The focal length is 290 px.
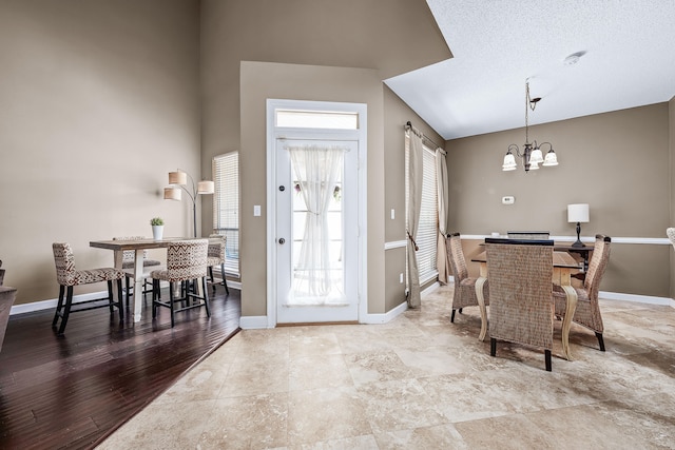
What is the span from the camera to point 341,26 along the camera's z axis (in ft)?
11.0

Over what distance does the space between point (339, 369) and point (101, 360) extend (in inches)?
78.1

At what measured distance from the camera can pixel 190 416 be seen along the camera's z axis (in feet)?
5.60

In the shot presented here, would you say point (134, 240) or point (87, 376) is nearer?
point (87, 376)

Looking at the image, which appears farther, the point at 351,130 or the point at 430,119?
the point at 430,119

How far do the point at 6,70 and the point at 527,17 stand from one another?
5.62 m

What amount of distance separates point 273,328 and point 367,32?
138 inches

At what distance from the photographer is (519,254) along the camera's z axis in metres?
2.26

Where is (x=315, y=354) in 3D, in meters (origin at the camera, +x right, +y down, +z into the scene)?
(-0.19, 1.13, 2.51)

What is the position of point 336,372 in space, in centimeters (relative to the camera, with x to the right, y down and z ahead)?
(0, 113, 221)

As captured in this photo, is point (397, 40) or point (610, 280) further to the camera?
point (610, 280)

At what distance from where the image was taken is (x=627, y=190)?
4.20 metres

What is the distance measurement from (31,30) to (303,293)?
15.5 feet

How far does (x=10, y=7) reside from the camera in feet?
11.3

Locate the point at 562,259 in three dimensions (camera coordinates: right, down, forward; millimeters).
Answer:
(2236, 346, 2857)

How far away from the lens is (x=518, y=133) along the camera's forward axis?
195 inches

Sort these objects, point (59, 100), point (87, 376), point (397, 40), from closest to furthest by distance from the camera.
1. point (87, 376)
2. point (397, 40)
3. point (59, 100)

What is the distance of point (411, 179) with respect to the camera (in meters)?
3.93

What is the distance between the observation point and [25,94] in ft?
11.7

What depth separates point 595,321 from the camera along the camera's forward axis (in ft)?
8.36

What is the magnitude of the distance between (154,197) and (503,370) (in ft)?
17.3

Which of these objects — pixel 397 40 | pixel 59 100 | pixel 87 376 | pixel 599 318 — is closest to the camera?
pixel 87 376

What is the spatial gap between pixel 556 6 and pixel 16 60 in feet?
18.9
